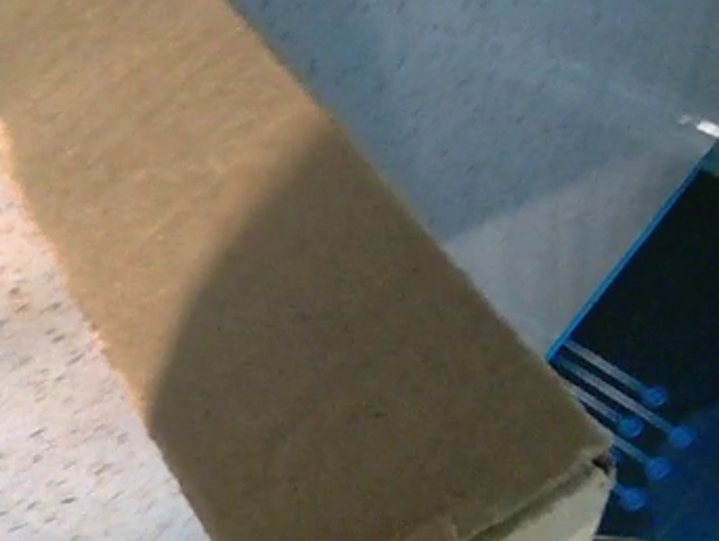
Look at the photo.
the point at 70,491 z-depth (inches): 10.6
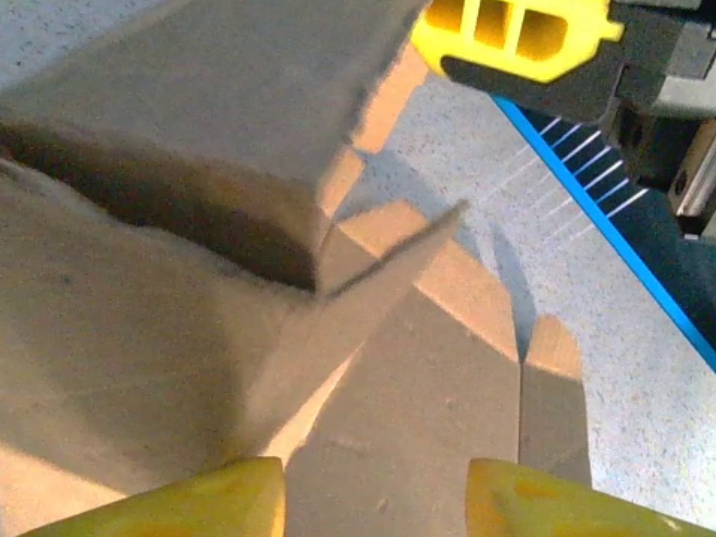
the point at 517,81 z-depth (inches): 5.0
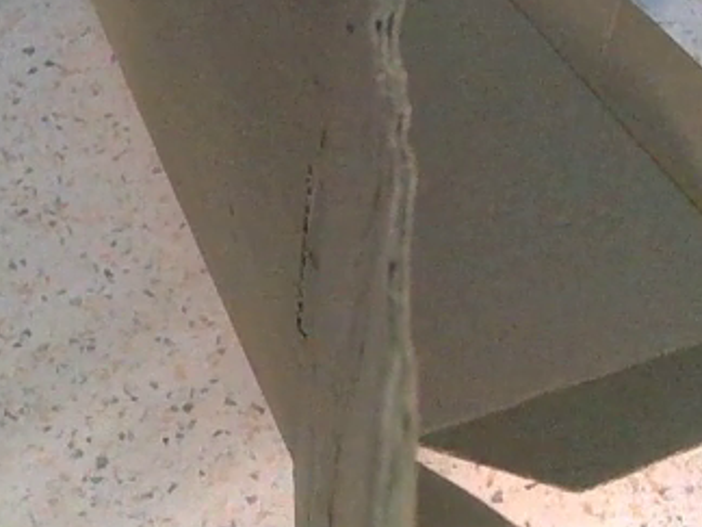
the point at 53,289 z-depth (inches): 10.1
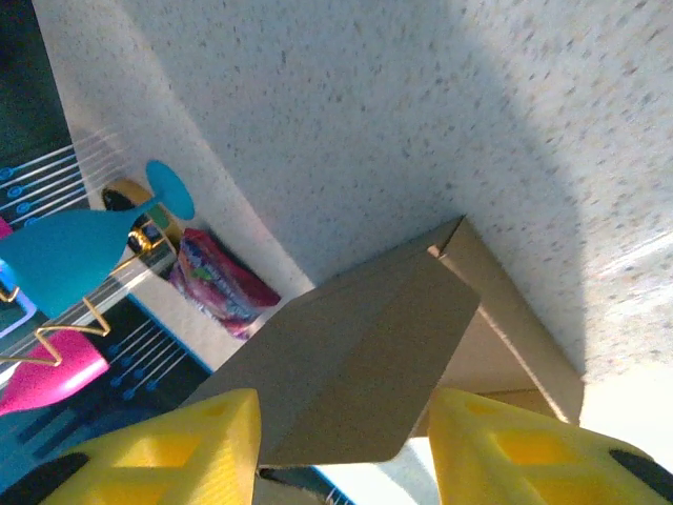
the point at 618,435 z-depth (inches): 10.9
